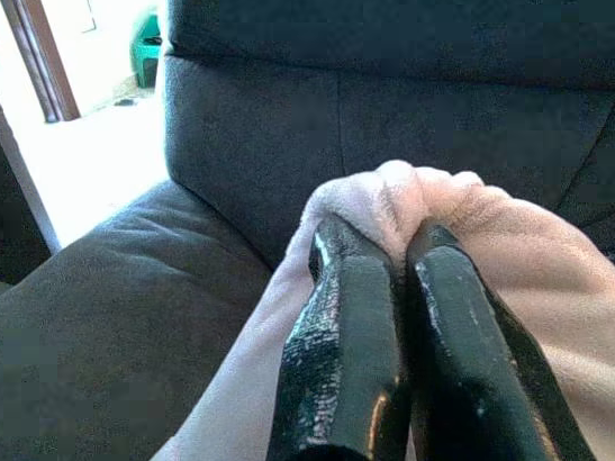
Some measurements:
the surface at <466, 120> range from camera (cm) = 50.1
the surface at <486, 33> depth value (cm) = 45.2
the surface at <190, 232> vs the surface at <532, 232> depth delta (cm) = 47.4
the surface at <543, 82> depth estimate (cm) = 47.5
